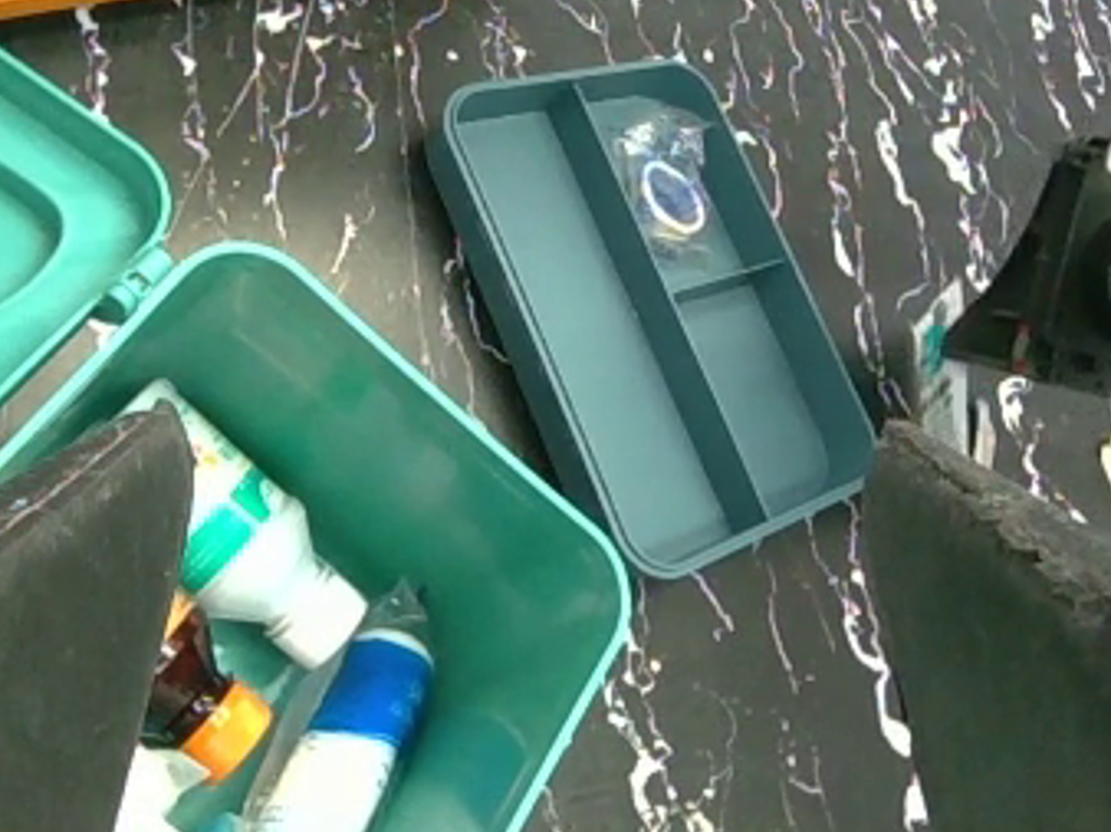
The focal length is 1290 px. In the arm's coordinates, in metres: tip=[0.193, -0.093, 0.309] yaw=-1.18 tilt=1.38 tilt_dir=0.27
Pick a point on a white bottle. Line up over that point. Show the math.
White bottle: pixel (248, 567)
Spot straight below the gripper: (2, 734)
Error right in the picture: about 0.055 m
Error up in the picture: about 0.049 m
Picture right, in the arm's axes = (cos(yaw), sin(yaw)) = (cos(-1.18), sin(-1.18)) = (0.381, -0.925)
Picture up, in the arm's axes = (-sin(yaw), cos(yaw)) = (0.925, 0.381)
Move = error right * picture right + error up * picture up = 0.055 * (0.381, -0.925) + 0.049 * (0.925, 0.381) = (0.066, -0.032) m
Goal = tip + move = (0.193, -0.093) + (0.066, -0.032) = (0.259, -0.125) m
Distance to move = sqrt(0.066^2 + (-0.032)^2) = 0.073 m
Lined up to begin with (within 0.02 m)? 0.073 >= 0.02, so no
